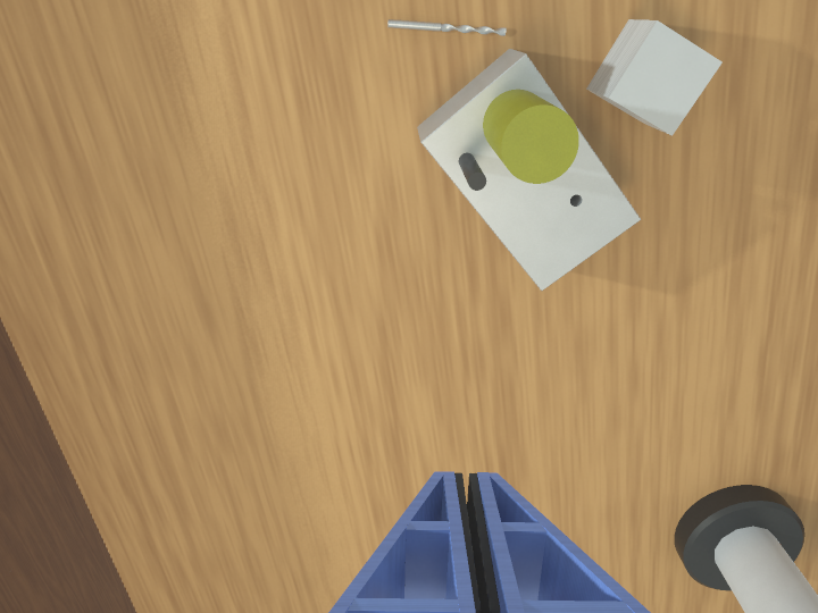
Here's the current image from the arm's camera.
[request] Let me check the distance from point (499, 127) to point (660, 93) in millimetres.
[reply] 101 mm
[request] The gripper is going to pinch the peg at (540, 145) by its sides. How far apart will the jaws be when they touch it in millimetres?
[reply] 32 mm
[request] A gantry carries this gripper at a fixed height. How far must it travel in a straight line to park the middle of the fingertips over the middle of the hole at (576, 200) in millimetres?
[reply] 88 mm
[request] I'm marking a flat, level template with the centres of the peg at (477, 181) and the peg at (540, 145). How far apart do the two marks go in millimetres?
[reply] 30 mm
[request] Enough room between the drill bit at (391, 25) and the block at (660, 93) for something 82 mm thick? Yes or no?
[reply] no
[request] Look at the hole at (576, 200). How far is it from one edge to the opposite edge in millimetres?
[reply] 6 mm
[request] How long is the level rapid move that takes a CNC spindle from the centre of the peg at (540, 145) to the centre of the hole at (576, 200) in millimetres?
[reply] 52 mm
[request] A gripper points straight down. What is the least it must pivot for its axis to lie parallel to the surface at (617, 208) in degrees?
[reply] 90 degrees
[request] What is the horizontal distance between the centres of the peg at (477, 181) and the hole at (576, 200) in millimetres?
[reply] 61 mm
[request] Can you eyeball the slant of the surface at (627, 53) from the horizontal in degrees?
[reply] 90 degrees
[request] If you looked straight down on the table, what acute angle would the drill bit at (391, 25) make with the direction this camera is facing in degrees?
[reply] 83 degrees
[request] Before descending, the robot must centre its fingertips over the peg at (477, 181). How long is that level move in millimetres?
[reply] 28 mm
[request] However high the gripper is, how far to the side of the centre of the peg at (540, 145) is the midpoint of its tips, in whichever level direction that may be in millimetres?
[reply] 54 mm
